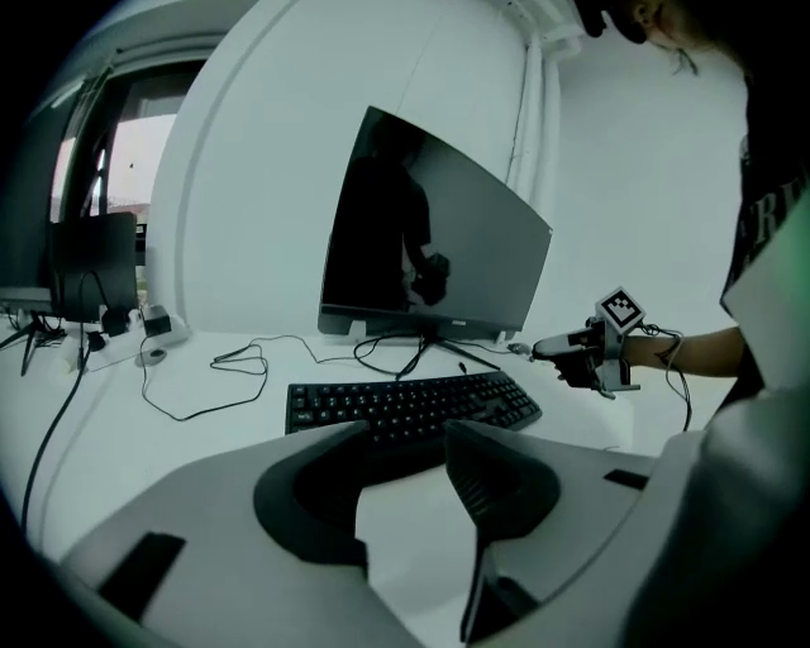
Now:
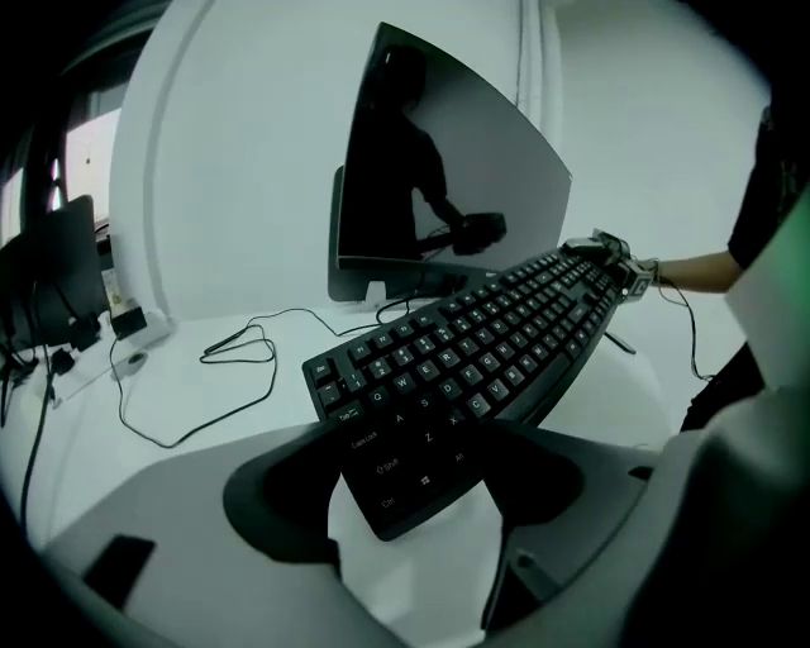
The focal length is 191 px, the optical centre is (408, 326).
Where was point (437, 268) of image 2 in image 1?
[405, 318]
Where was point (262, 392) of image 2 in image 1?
[251, 396]
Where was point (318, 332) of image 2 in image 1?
[303, 358]
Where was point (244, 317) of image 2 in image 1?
[248, 336]
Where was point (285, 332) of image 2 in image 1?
[277, 354]
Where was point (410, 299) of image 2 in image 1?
[383, 338]
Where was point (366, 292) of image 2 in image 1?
[349, 328]
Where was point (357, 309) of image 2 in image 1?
[340, 341]
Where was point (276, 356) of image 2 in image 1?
[267, 372]
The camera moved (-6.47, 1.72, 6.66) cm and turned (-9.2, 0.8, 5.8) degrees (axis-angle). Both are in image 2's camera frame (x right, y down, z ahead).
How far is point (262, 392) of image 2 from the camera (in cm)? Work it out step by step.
Same point in image 1: (251, 396)
Lens distortion: too large to triangulate
Estimated depth ≈ 16.4 cm
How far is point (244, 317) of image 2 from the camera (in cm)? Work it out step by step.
Same point in image 1: (248, 336)
Lens distortion: too large to triangulate
Estimated depth ≈ 28.1 cm
